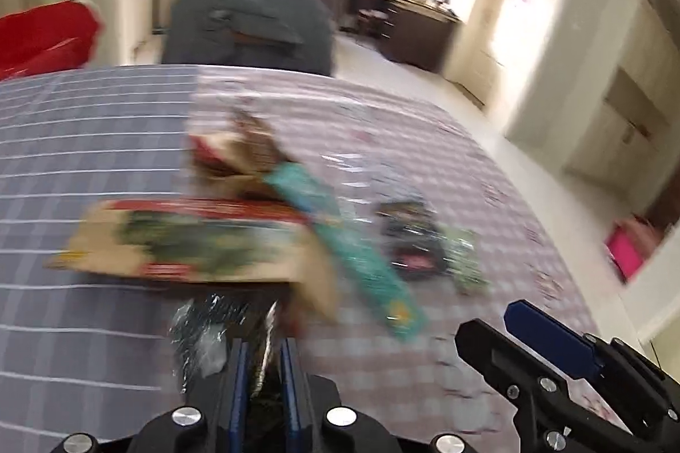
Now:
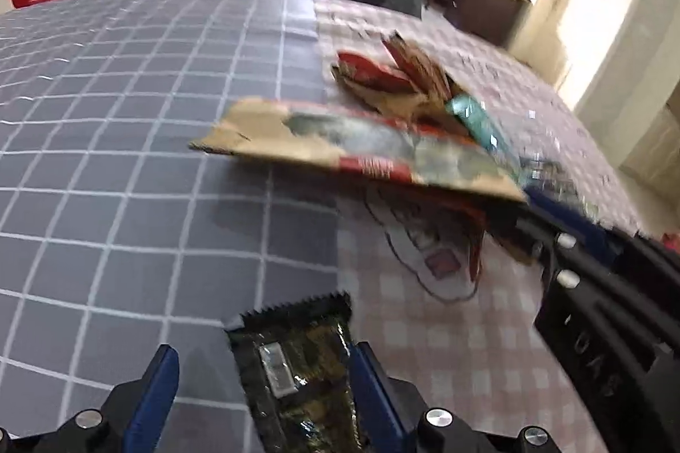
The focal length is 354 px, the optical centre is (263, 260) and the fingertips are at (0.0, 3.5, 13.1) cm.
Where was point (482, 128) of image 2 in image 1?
[296, 194]
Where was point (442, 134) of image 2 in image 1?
[258, 213]
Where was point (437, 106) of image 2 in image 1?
[259, 183]
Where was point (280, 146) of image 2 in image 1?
[106, 258]
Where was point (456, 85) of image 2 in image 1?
[284, 156]
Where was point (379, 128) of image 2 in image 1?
[192, 223]
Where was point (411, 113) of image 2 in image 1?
[237, 194]
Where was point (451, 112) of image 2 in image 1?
[271, 187]
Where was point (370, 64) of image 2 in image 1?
[206, 149]
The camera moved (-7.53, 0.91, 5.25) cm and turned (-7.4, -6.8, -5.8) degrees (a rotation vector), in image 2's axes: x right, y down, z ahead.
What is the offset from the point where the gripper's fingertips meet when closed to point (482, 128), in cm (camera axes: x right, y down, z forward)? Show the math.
In image 1: (296, 194)
Lens distortion: too large to triangulate
Estimated depth ~ 17.4 cm
Right of the camera ~ 13.3 cm
Down from the camera ~ -8.1 cm
Offset = (right, down, depth) - fingertips = (13.3, -8.1, 17.4) - (0.0, 3.5, 13.1) = (13.3, -11.6, 4.3) cm
Between the fingers? no
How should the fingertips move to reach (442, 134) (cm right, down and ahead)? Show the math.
In image 1: (258, 213)
Lens distortion: too large to triangulate
Estimated depth ~ 16.9 cm
Right of the camera ~ 9.9 cm
Down from the camera ~ -7.0 cm
Offset = (right, down, depth) - fingertips = (9.9, -7.0, 16.9) - (0.0, 3.5, 13.1) = (9.9, -10.5, 3.8) cm
Between the fingers? no
